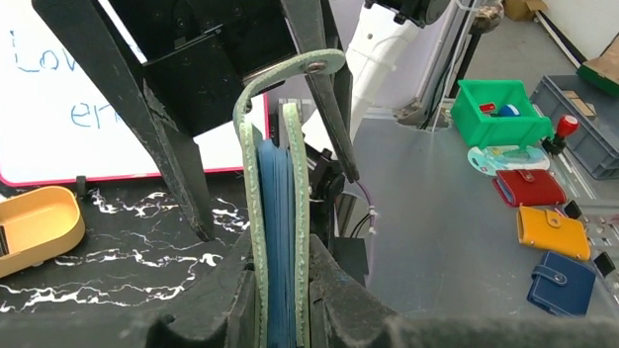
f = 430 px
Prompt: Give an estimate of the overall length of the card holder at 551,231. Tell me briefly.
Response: 11.5 cm or so.

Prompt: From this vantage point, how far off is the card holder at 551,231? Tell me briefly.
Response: The card holder at 551,231 sits about 70.0 cm away.

